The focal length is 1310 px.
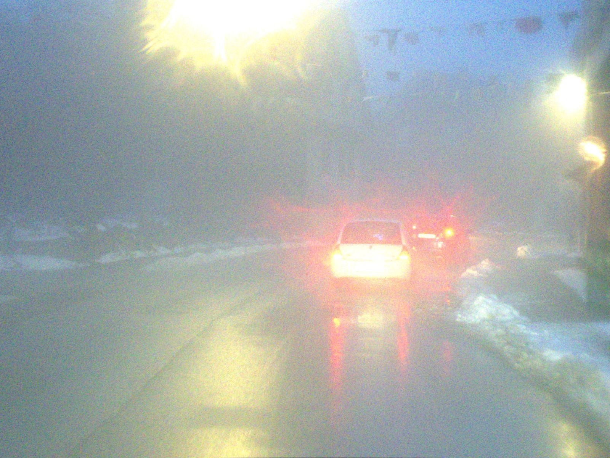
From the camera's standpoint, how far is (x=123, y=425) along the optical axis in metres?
9.12

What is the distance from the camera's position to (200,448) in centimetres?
824

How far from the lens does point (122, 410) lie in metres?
9.72

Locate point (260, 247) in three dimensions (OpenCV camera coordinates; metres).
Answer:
(-0.07, 0.03, 2.18)

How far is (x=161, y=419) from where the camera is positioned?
9423 mm

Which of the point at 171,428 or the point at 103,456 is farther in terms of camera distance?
the point at 171,428

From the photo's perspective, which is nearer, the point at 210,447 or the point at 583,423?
the point at 210,447

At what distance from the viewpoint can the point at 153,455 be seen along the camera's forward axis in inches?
310

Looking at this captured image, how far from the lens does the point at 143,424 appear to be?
9134mm

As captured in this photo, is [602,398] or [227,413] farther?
[602,398]

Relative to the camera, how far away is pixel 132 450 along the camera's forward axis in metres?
8.21

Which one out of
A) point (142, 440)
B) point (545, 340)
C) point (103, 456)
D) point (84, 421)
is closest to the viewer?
point (103, 456)

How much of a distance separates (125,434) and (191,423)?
0.59 metres

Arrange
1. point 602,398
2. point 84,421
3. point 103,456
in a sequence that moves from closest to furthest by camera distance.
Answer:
point 103,456, point 84,421, point 602,398

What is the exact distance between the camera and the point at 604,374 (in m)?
11.4

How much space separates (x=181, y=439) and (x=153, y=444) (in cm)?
45

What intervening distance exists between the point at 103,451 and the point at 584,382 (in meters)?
4.89

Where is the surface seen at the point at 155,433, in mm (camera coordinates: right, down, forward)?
(-998, 1359, 8751)

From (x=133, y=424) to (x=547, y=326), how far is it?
28.2ft

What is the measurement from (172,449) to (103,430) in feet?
3.44

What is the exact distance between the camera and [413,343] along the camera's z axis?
24.3 m

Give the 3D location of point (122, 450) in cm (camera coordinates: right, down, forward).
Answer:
(-113, 137, 814)

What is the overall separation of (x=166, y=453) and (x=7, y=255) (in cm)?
2218
